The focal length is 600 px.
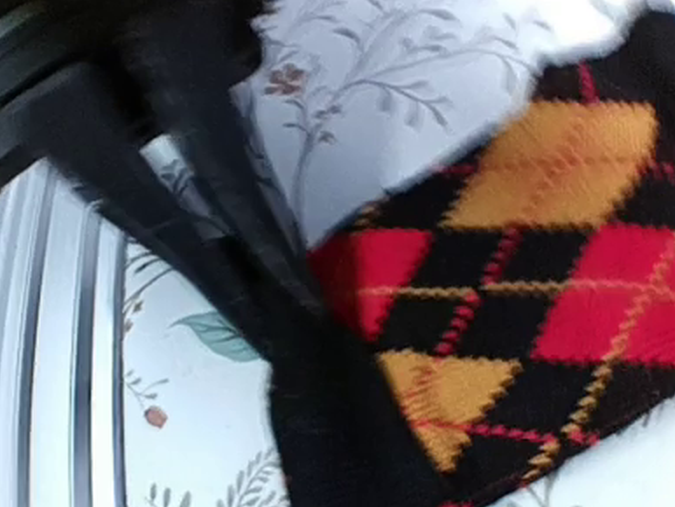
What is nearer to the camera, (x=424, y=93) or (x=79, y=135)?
(x=79, y=135)

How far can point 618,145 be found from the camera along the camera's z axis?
131 millimetres

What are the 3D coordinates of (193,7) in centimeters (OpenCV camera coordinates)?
(-3.0, -5.2, 11.6)

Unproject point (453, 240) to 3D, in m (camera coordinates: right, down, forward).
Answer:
(0.028, -0.003, 0.140)

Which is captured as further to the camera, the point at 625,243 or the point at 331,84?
the point at 331,84

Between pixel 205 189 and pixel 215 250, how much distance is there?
0.013 m

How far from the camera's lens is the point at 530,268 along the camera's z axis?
0.129 meters

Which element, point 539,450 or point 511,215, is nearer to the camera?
point 539,450

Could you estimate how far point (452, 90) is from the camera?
177 mm

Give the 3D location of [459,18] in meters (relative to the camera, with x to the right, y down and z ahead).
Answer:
(0.041, -0.081, 0.192)

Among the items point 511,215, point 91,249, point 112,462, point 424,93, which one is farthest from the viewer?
point 91,249

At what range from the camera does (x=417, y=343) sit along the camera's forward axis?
0.435 ft

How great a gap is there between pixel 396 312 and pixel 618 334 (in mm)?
51

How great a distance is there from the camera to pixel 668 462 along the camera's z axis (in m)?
0.107

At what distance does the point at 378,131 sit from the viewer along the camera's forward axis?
0.179 metres

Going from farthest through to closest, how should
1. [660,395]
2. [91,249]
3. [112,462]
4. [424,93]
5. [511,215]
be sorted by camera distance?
1. [91,249]
2. [424,93]
3. [112,462]
4. [511,215]
5. [660,395]

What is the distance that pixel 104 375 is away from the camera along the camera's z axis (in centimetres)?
17.6

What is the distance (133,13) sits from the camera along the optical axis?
11.3 cm

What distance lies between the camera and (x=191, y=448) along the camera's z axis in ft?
0.497

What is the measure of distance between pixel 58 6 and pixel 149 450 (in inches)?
4.64

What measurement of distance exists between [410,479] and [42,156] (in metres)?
0.099

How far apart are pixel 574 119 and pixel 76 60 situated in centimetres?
11.5

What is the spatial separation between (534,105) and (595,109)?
0.016 m
